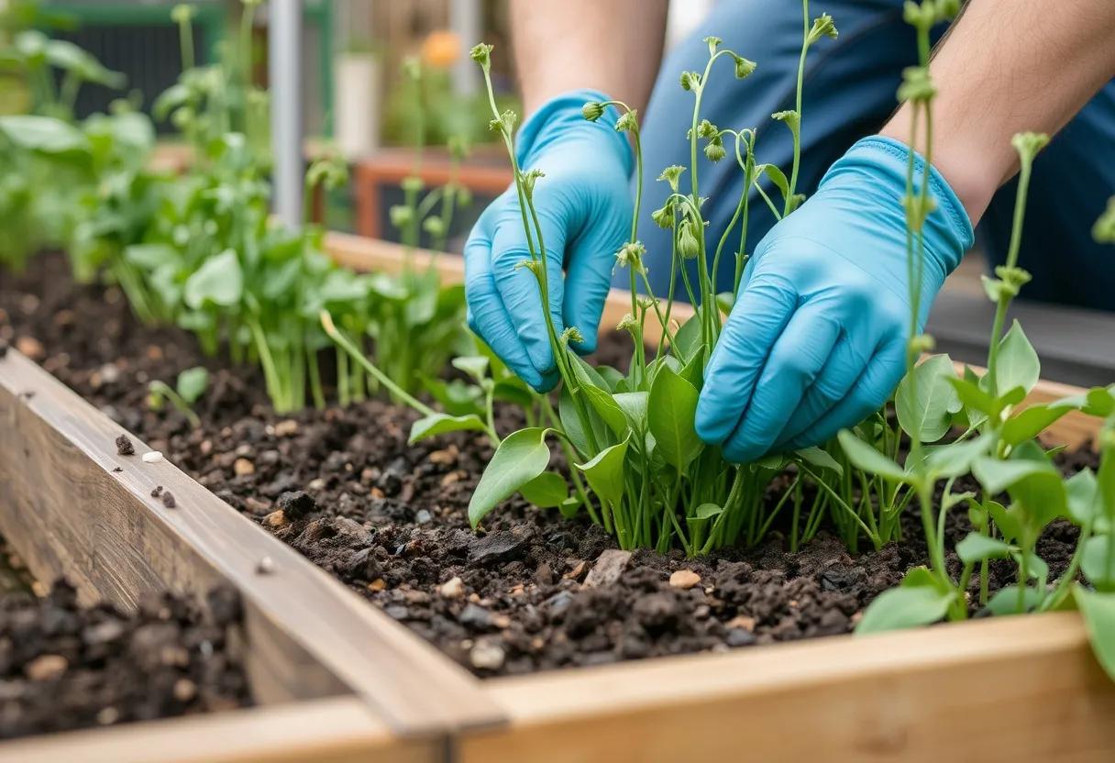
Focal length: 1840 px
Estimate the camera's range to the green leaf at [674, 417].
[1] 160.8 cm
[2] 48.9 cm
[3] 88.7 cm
3
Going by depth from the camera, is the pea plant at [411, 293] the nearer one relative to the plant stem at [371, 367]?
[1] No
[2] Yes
1
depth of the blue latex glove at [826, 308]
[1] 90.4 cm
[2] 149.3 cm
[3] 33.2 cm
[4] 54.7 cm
1
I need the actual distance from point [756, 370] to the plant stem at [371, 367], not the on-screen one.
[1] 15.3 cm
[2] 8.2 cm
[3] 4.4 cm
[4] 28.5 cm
4
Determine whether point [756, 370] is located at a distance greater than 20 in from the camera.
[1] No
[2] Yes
2
